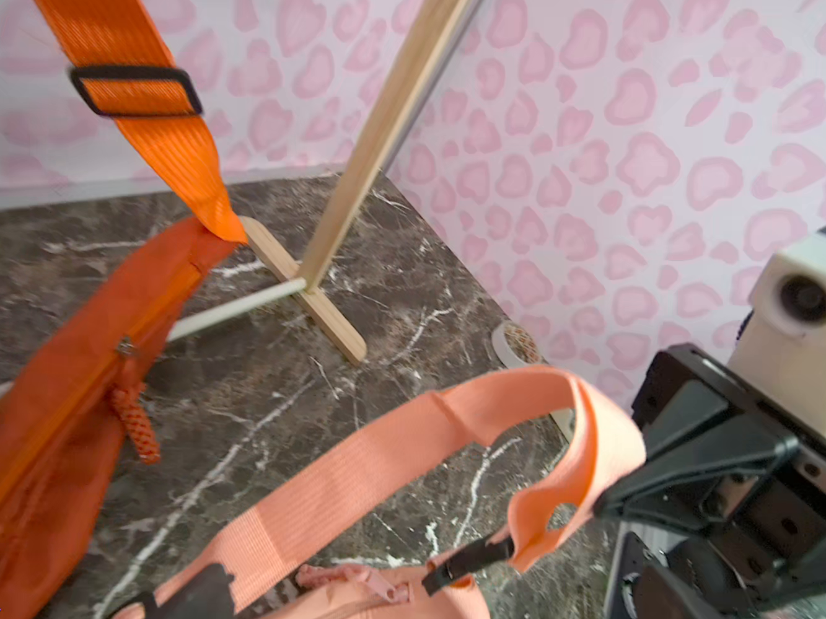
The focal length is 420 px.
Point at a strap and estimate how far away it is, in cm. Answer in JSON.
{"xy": [100, 22], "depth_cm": 15.3}
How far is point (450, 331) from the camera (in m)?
0.656
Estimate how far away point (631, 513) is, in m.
0.189
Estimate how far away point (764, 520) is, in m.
0.194
